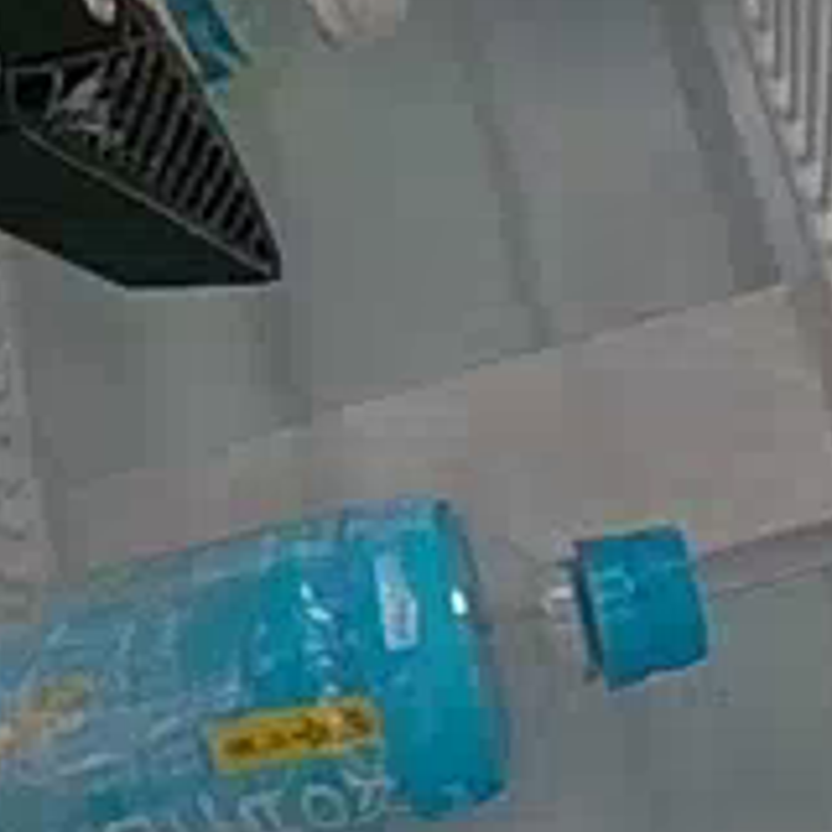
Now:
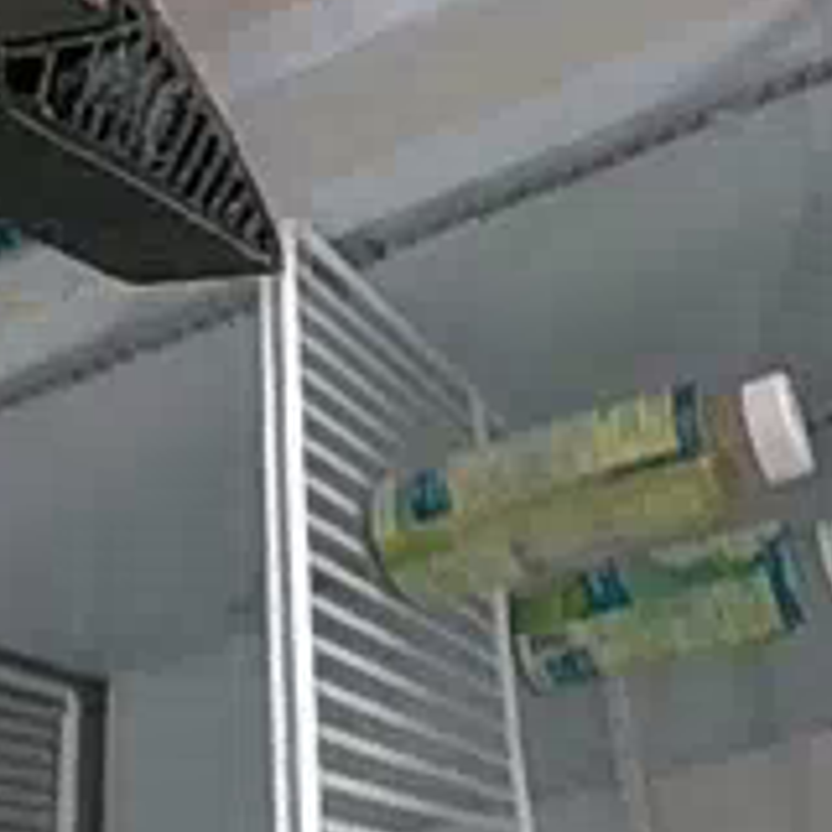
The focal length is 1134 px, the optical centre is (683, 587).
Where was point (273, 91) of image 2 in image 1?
out of view
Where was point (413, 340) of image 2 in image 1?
out of view
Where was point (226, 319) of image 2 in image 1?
out of view
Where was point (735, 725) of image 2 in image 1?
[231, 397]
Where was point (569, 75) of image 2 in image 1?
out of view
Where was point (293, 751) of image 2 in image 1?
out of view
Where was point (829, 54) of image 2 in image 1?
out of view
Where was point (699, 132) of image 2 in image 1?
out of view
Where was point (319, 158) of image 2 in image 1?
out of view
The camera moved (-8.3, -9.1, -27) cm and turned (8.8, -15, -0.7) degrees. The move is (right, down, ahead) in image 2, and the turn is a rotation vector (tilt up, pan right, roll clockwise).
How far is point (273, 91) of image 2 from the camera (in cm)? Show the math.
Same point in image 1: out of view, so can't triangulate
Depth ≈ 42.8 cm
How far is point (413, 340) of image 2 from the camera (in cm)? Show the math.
Same point in image 1: out of view, so can't triangulate
Depth ≈ 56.0 cm
